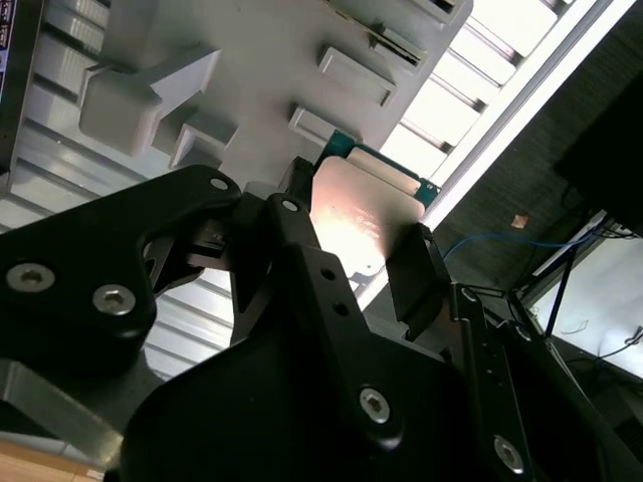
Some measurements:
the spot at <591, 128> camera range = 114.2 cm
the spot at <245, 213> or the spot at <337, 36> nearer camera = the spot at <245, 213>
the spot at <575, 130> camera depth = 114.7 cm
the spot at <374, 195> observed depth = 14.8 cm
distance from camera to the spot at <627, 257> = 122.3 cm
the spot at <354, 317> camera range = 8.0 cm
